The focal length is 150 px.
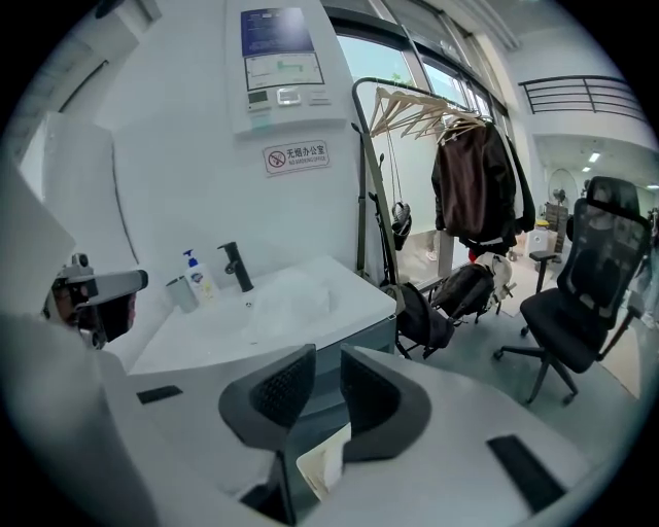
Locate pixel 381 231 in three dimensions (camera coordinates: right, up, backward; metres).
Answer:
(0.208, 0.145, -0.617)

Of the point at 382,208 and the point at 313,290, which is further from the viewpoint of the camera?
the point at 382,208

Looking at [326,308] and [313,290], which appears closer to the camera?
[326,308]

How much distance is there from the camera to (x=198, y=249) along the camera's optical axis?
0.499 meters

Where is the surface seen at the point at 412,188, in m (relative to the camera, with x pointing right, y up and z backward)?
(0.572, 0.544, -0.956)

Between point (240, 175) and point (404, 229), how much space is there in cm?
67.8

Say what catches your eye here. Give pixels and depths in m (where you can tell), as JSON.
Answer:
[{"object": "dark jacket", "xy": [475, 185]}, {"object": "coat rack", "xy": [370, 154], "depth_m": 0.503}, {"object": "backpack", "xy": [469, 292], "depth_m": 0.857}, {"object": "black office chair", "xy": [587, 300]}]

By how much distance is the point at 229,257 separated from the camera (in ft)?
1.517

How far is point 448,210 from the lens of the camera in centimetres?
88.4

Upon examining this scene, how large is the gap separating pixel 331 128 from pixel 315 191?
27.8cm

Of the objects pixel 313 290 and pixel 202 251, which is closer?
pixel 313 290

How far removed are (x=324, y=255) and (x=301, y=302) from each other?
298 mm

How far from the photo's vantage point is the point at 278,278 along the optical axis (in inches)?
20.44

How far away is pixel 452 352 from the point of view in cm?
78.4

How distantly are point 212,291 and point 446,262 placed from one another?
1806 millimetres

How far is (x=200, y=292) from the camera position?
44.2 cm

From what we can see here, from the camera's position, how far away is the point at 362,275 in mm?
705

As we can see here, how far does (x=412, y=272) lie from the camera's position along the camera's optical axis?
142.3 centimetres
